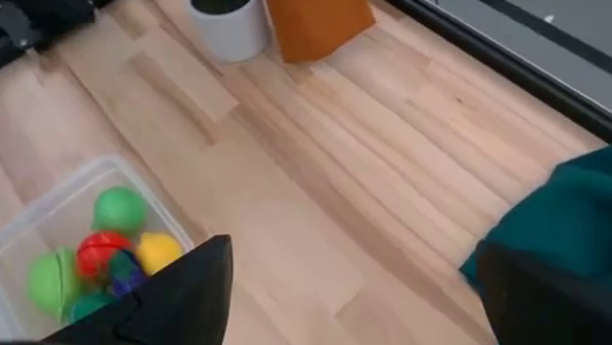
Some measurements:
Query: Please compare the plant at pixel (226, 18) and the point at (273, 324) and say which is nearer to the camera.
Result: the point at (273, 324)
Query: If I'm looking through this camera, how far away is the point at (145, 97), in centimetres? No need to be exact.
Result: 58 centimetres
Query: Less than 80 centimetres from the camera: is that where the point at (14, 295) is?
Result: yep
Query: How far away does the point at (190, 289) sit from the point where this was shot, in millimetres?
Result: 76 millimetres
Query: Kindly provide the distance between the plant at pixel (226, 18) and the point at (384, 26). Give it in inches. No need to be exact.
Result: 8 inches
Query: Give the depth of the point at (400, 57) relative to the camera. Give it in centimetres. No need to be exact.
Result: 56 centimetres
